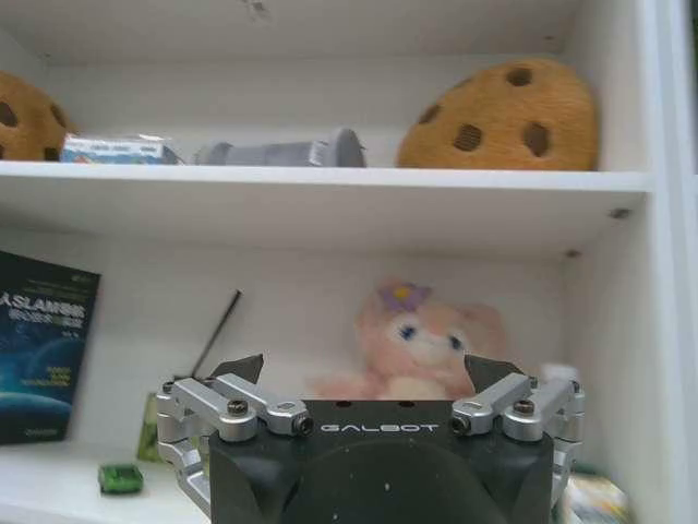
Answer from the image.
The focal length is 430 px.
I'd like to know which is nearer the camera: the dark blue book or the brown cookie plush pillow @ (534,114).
brown cookie plush pillow
